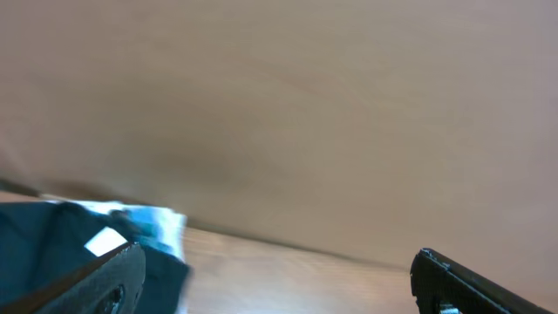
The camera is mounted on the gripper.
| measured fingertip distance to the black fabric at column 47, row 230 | 15.3in |
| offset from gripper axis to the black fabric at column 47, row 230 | left 11.4in and down 6.4in |
